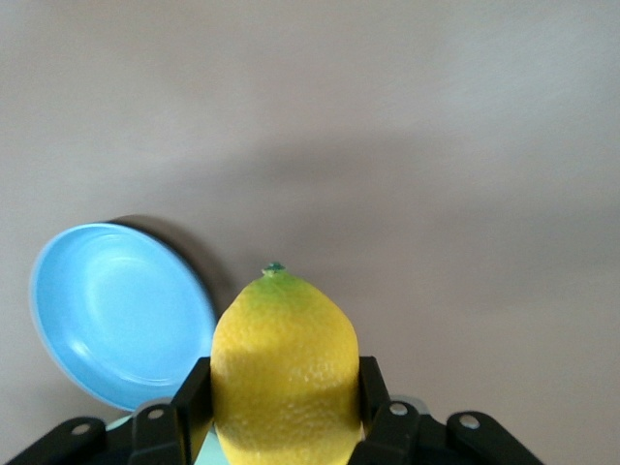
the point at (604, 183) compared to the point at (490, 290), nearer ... point at (604, 183)
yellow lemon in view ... true
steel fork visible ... false
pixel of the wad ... wad not found
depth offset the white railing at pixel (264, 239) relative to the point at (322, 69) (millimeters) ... white railing not found
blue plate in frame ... true
